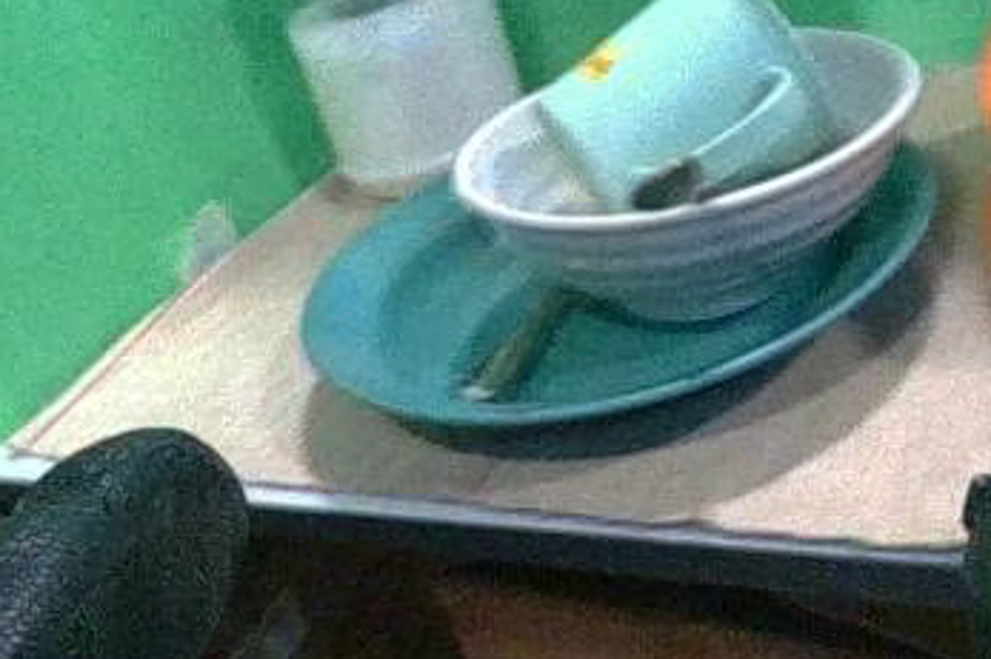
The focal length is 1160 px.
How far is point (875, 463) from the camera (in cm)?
32.7
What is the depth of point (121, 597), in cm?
7.7
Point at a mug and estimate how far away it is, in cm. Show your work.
Location: (706, 81)
Endpoints: (577, 169), (792, 35)
Apparent span = √((792 - 577)² + (169 - 35)²) = 253 px
Physical span ≈ 7.9 cm
Depth = focal length · physical span / apparent span = 1160 · 7.9 / 253 = 36.2 cm
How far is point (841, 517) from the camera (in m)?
0.31
